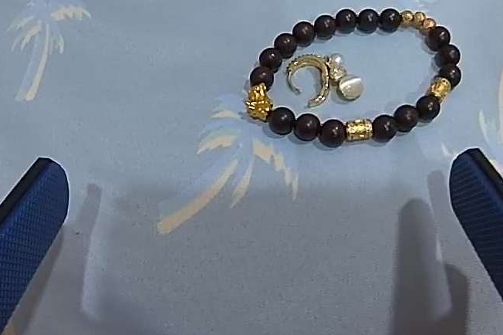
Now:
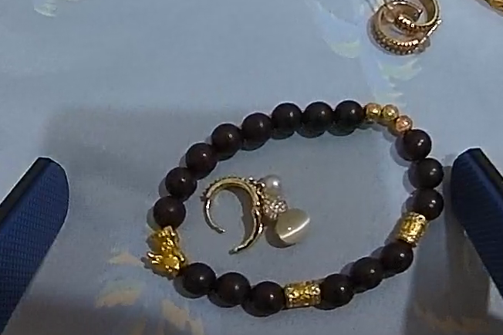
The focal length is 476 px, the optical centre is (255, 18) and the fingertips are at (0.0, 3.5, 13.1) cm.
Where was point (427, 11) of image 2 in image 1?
out of view
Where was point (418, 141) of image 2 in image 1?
[440, 33]
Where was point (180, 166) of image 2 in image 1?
[270, 47]
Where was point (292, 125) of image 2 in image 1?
[350, 24]
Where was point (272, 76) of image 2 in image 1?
out of view
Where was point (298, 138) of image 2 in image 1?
[355, 33]
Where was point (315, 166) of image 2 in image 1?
[368, 50]
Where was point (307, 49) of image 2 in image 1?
out of view
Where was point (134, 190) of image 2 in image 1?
[233, 73]
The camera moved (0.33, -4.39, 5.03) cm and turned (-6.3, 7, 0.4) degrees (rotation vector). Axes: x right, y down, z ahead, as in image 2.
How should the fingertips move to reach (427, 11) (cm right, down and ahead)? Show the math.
Same point in image 1: out of view, so can't triangulate
Depth by eye ≈ 14.4 cm
Right of the camera ≈ 5.4 cm
Down from the camera ≈ -0.2 cm
From the fingertips = (right, down, depth) − fingertips = (5.4, -0.2, 14.4) − (0.0, 3.5, 13.1) = (5.4, -3.7, 1.3) cm
Between the fingers? no
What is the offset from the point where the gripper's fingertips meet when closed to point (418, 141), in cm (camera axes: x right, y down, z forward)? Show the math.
Same point in image 1: (440, 33)
Lens distortion: significant, but it mostly cancels in the depth
Corrected for the turn = (440, 33) rotated by (6.3, -7, -0.4) degrees = (376, -20)
Disparity in y = -20 − 141 = -161 px
Pixels from centre = -20 − 18 = -38 px
Depth = (focal length × move down − pixels from centre × move ahead) / disparity = (476 × (-4.39) − (-38) × 5.03) / (-161) = (-2089.64 − (-191.14)) / (-161) = -1898.5 / (-161) = 11.8 cm
Right of the camera ≈ 4.3 cm
Down from the camera ≈ 3.3 cm
From the fingertips = (right, down, depth) − fingertips = (4.3, 3.3, 11.8) − (0.0, 3.5, 13.1) = (4.3, -0.2, -1.3) cm
Between the fingers? maybe
